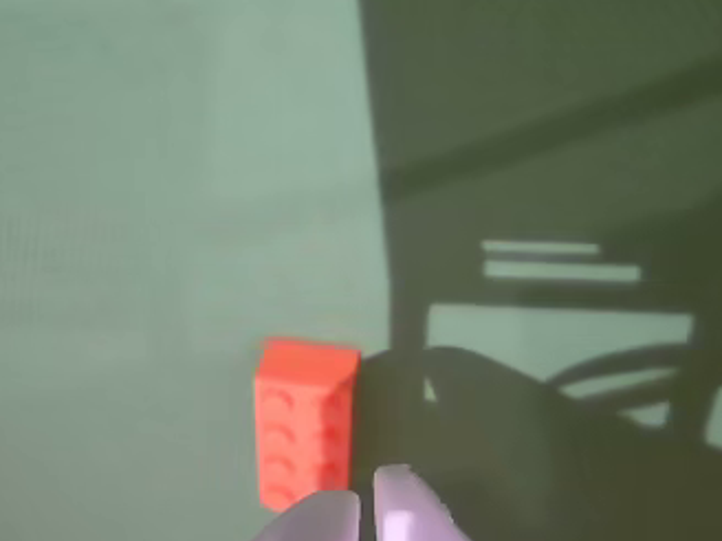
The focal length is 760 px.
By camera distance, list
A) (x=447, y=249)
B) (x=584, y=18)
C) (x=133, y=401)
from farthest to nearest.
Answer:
(x=133, y=401) > (x=447, y=249) > (x=584, y=18)

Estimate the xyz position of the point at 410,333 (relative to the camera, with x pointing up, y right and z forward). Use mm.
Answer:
(-12, 9, 148)

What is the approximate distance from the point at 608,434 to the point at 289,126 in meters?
0.09

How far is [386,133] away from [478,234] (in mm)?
24

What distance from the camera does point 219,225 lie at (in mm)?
140

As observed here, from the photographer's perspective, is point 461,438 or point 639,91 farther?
point 461,438

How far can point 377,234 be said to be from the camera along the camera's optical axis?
0.447 feet

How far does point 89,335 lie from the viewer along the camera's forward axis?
16.5 cm

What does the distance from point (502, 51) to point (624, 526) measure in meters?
0.10

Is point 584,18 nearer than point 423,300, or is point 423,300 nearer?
point 584,18

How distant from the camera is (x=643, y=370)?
0.14m

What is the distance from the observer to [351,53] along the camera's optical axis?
0.12 metres

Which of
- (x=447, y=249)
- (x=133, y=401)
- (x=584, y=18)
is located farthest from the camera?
(x=133, y=401)

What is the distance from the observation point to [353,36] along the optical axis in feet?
0.38

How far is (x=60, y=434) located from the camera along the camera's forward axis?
0.19 meters

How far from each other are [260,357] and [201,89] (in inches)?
2.34

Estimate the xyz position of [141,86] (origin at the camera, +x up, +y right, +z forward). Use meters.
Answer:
(0.032, -0.038, 0.127)

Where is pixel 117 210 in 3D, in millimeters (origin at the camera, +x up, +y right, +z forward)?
(12, -47, 143)

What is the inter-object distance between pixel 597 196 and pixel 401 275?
3.6cm

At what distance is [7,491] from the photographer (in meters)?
0.21

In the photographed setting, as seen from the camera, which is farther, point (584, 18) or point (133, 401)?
point (133, 401)

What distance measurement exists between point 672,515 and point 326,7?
0.12 metres

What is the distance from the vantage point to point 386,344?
151 mm
